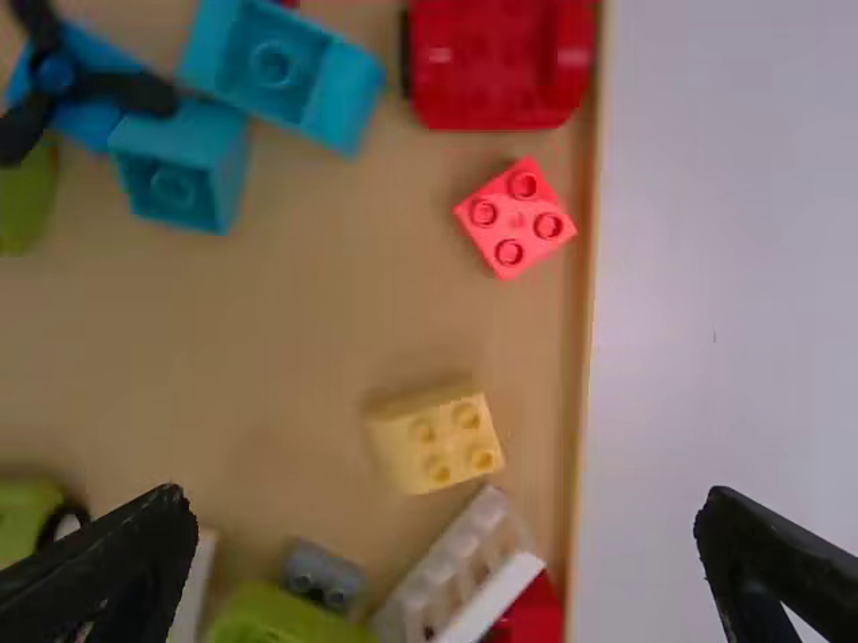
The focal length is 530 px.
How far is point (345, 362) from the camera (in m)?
0.207
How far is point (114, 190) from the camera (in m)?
0.188
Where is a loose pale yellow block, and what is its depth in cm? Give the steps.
Location: (437, 438)
Edge pixels: (378, 455), (492, 420)
Size in the image = √((492 − 378)² + (455 − 420)²) = 119 px
True size ≈ 4.6 cm
Distance from the camera = focal length × true size ÷ size in the image = 530 × 4.6 ÷ 119 = 20.5 cm
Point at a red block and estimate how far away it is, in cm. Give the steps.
Location: (518, 217)
Edge pixels: (489, 181), (543, 259)
Size in the image = √((543 − 489)² + (259 − 181)²) = 95 px
True size ≈ 3.3 cm
Distance from the camera = focal length × true size ÷ size in the image = 530 × 3.3 ÷ 95 = 18.4 cm
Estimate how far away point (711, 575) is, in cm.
9.1
